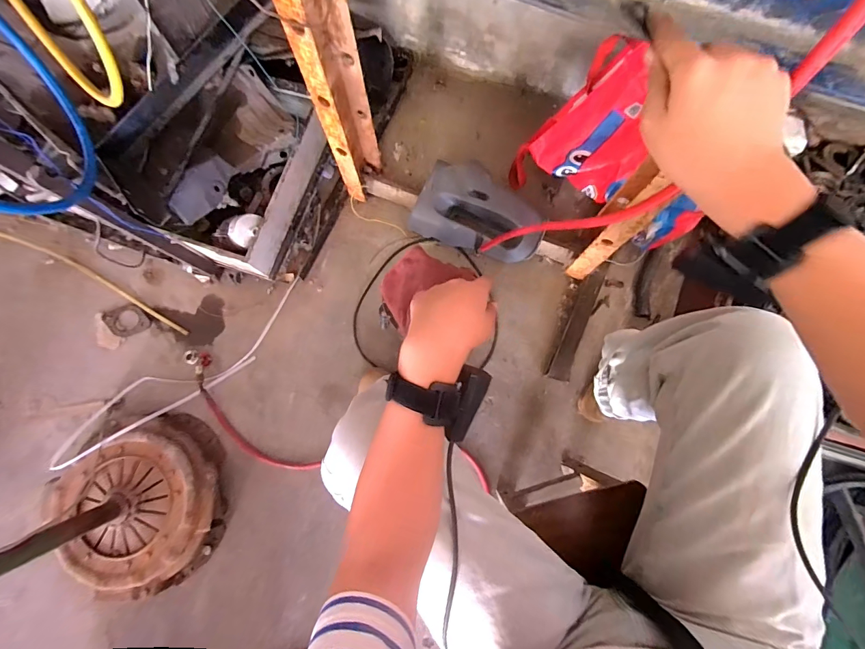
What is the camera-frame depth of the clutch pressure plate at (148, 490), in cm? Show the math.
Edges: (142, 425), (141, 598)
True size across the view ≈ 37.0 cm
Size in the image = sqrt((142 - 141)^2 + (598 - 425)^2) = 173 px
Focal length ≈ 390 px
Distance = focal length * true size / size in the image = 390 * 37.0 / 173 = 83.4 cm
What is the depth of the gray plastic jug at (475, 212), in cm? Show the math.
Edges: (420, 191), (543, 237)
True size across the view ≈ 30.6 cm
Size in the image = sqrt((543 - 420)^2 + (237 - 191)^2) = 131 px
Distance = focal length * true size / size in the image = 390 * 30.6 / 131 = 91.1 cm
